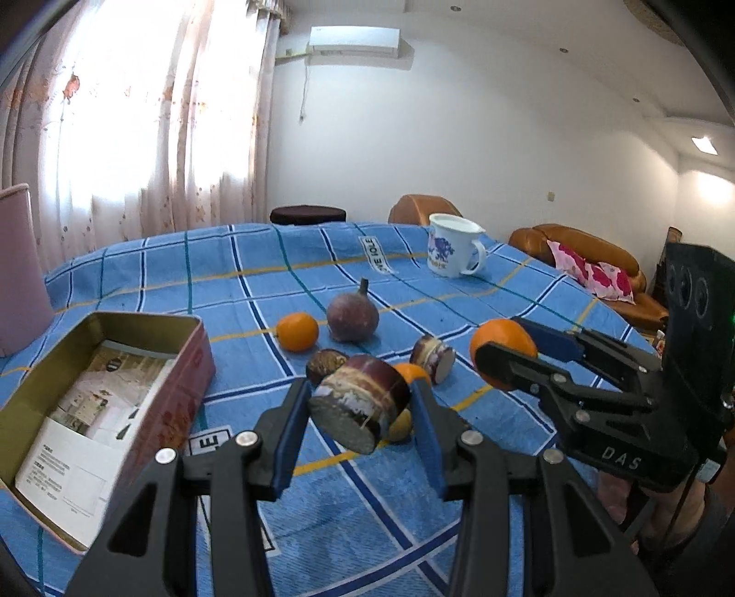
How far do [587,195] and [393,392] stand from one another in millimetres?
3512

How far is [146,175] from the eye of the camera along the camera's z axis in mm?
928

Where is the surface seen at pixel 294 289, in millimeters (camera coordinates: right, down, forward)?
(-87, -34, 368)

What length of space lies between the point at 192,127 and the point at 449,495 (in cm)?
177.8

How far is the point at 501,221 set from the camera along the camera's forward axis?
238.4cm

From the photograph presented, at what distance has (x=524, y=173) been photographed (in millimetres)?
2151

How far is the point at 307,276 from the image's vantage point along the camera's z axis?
0.406 meters

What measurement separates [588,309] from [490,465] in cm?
42.3

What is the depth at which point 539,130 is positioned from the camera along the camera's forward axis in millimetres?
1922

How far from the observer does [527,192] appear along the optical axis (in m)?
2.230

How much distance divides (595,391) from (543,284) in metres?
0.382

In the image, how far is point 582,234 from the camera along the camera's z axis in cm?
202.8

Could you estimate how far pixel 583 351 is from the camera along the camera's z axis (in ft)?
0.452

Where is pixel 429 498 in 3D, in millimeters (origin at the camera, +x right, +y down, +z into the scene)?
(40, 106, 134)

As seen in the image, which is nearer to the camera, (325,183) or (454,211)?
(454,211)

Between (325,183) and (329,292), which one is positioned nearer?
(329,292)

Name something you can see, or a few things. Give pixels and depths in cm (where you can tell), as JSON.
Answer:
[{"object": "cut sugarcane segment", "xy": [359, 404], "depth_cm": 9.7}, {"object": "open tin", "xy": [92, 404]}]

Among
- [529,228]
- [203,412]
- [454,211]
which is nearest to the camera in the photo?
[203,412]
